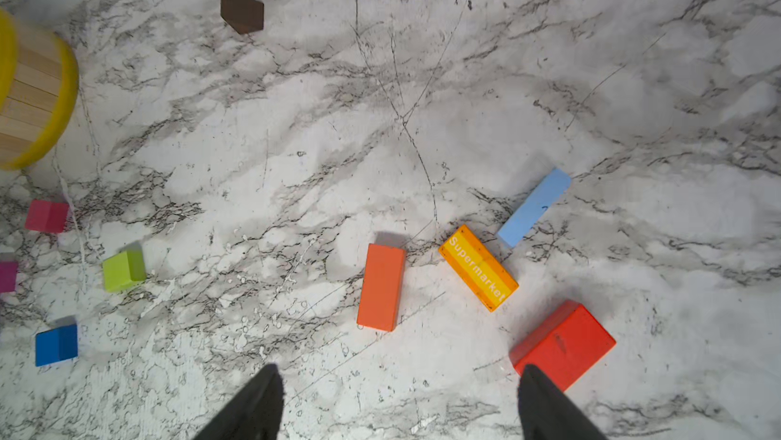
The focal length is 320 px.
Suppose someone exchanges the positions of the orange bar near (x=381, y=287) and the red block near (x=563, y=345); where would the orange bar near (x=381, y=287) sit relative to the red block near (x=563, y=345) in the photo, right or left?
Right

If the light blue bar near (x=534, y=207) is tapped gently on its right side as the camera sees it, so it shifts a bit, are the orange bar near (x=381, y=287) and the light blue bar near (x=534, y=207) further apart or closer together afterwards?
Closer together

